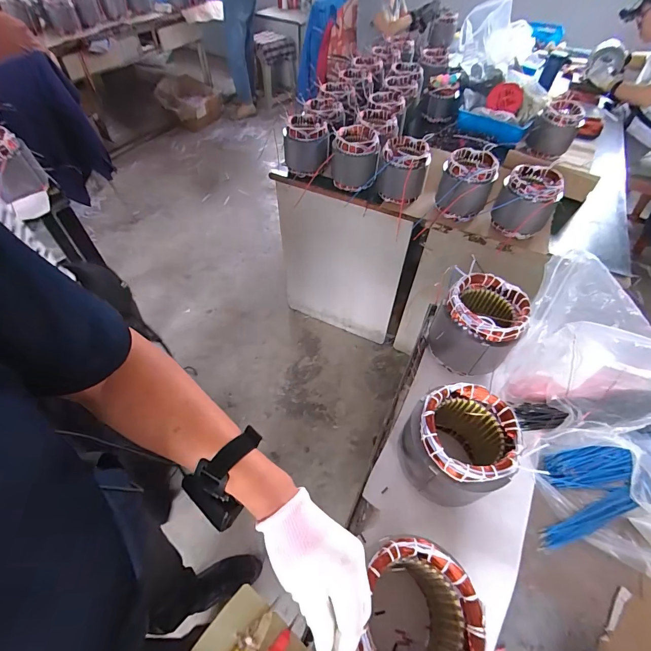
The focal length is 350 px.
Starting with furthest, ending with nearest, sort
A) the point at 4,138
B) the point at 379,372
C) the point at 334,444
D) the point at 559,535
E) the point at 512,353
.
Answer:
the point at 379,372
the point at 334,444
the point at 4,138
the point at 512,353
the point at 559,535

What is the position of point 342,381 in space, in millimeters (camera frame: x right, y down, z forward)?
(83, 266, 1675)

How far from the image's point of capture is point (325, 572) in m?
0.319

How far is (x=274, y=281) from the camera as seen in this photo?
189.0cm

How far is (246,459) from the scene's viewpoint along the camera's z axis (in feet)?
1.183

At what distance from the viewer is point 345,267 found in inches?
61.97

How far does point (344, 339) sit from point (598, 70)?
2.088 metres

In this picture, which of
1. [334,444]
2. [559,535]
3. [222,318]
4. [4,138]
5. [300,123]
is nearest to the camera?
[559,535]

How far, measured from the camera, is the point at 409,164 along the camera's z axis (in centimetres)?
110.9

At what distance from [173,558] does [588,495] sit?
847 mm

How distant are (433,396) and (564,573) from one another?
339mm

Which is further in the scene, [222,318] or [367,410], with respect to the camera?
[222,318]

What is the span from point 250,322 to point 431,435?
1397mm

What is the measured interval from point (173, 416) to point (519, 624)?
0.560m

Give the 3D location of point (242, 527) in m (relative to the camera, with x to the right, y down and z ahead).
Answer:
(-0.324, 0.791, 1.379)

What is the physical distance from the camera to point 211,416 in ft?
1.235

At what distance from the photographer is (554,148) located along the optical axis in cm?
144.8

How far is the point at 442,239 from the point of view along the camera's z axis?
1209mm

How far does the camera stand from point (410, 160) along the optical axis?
43.29 inches

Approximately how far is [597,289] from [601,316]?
0.047 meters

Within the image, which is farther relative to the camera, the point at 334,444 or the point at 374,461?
the point at 334,444

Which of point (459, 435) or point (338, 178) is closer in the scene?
point (459, 435)

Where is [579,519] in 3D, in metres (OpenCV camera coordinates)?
(0.416, 0.318, 0.578)
